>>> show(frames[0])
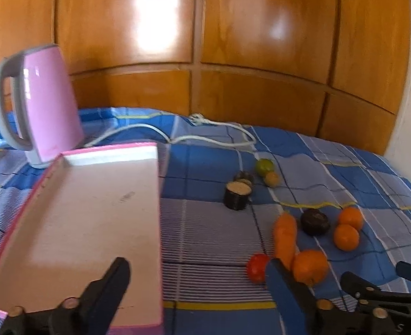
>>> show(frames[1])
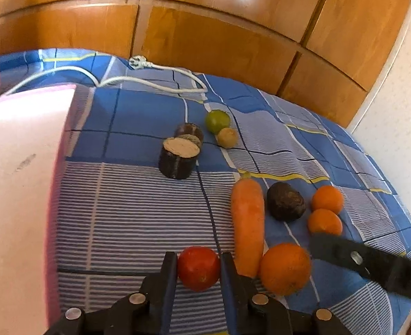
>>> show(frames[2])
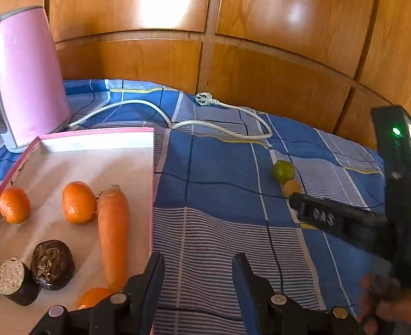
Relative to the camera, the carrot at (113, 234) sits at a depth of 148 mm.
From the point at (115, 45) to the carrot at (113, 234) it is 411 mm.
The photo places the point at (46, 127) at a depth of 264 mm.
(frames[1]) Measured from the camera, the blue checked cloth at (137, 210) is 149 mm away.
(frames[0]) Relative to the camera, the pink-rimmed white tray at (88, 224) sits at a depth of 217 mm.
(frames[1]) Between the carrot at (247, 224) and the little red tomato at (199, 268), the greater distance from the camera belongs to the carrot.
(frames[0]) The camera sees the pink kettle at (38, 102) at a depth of 275 mm.
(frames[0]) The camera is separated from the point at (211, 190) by 303 mm.
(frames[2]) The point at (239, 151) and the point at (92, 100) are 337 mm apart.
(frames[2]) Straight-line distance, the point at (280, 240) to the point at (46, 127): 365 mm.
